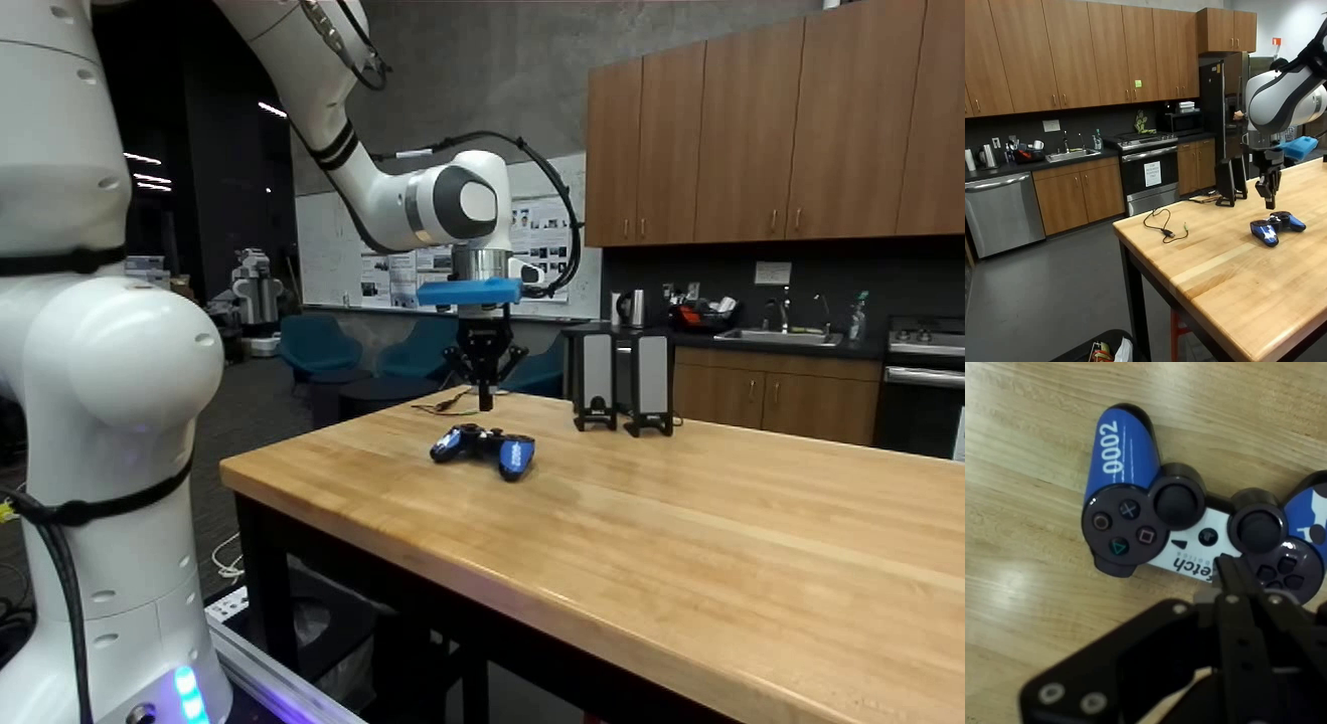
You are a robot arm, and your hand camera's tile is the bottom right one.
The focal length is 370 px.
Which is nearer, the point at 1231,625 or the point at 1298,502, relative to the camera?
the point at 1231,625

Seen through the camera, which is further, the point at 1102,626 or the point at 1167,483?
the point at 1102,626

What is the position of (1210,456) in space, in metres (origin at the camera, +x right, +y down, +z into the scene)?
(0.041, -0.054, 0.230)

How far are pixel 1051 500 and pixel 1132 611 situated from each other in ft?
0.312

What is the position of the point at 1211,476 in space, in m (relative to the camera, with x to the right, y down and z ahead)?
(0.042, -0.043, 0.233)

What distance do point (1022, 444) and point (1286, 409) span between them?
165 millimetres

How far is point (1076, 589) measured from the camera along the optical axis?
0.263 metres

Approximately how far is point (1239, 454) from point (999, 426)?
151mm

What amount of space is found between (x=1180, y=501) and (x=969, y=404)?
149 millimetres

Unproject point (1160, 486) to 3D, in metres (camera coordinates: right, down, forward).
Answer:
(0.008, -0.029, 0.190)

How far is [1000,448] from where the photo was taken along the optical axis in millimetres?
241

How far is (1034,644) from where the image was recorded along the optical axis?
279 millimetres

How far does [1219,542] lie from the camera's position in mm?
201

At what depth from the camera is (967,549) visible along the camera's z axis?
26.3cm

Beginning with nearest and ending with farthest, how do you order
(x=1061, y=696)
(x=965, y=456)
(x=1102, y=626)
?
(x=1061, y=696)
(x=965, y=456)
(x=1102, y=626)

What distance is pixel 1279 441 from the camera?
8.78 inches

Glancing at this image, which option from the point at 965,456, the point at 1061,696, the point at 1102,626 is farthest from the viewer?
the point at 1102,626

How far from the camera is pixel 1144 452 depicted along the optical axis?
0.654ft

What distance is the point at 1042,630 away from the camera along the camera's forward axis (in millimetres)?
275

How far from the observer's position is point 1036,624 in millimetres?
274

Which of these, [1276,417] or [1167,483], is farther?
[1276,417]

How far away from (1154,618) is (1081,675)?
30 mm

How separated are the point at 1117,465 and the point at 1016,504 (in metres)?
0.090
